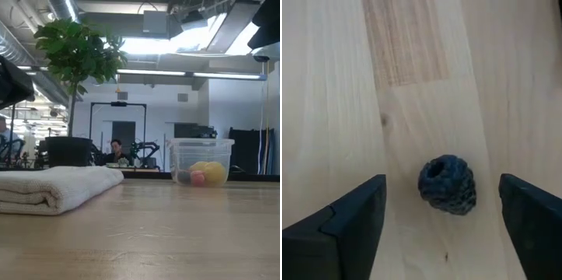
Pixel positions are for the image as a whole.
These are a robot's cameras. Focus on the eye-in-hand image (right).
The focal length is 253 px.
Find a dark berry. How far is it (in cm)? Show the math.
Pixel: (447, 184)
Opposite edges: (417, 185), (475, 185)
Span in the image = 475 − 417 = 58 px
Physical span ≈ 2.4 cm
Depth = focal length × physical span ÷ span in the image = 253 × 2.4 ÷ 58 = 10.5 cm
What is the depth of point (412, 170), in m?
0.116
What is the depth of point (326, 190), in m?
0.114
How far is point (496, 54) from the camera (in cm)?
12.0
